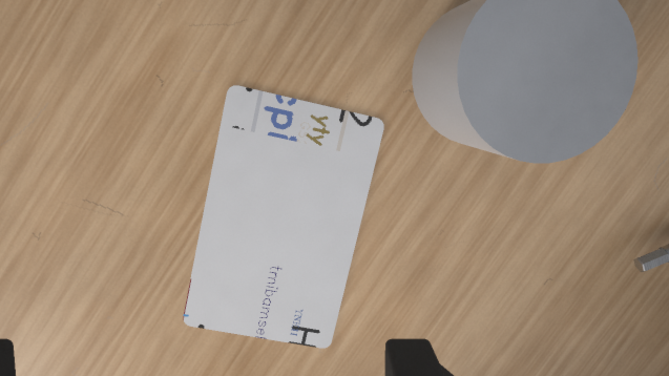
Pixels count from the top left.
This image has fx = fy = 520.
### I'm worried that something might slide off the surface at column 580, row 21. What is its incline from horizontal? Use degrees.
0

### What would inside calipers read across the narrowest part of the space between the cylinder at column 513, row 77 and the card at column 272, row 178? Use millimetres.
13

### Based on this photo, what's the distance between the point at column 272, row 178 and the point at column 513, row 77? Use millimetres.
84

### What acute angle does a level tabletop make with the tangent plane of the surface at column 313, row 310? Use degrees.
0

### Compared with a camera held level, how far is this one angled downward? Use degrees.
78

